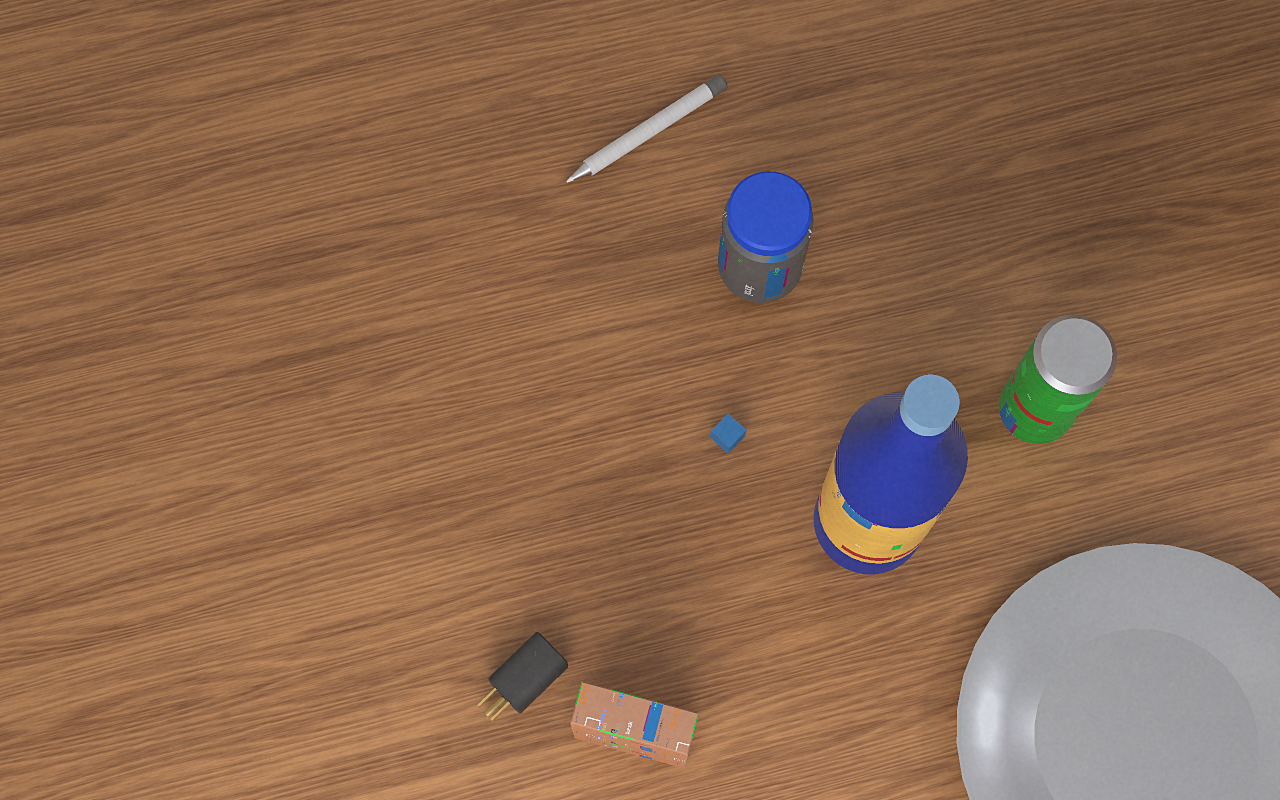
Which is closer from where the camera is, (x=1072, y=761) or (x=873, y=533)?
(x=873, y=533)

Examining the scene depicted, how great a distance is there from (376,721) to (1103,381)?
52.4 centimetres

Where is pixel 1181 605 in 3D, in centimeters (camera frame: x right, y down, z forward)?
(36.4, 13.8, 132.9)

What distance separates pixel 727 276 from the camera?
1.374 metres

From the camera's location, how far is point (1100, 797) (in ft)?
4.265

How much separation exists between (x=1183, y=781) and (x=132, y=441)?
2.451 ft

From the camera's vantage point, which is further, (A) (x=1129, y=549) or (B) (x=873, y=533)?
(A) (x=1129, y=549)

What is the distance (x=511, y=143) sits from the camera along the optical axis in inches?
56.28

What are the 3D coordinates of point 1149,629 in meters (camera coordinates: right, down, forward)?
(0.343, 0.154, 1.330)

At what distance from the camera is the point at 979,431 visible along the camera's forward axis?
1.372m

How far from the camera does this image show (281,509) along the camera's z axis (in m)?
1.356

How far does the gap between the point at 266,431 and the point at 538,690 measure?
0.874 ft

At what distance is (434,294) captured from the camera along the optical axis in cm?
139.8

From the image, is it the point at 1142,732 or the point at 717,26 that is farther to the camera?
the point at 717,26

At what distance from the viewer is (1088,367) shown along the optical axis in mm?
1244

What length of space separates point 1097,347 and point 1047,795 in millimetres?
298

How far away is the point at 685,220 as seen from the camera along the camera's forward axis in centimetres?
141.4

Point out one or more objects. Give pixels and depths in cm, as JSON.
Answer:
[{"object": "cube", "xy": [728, 433], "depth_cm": 135.3}, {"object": "jar", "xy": [765, 237], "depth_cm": 129.4}]
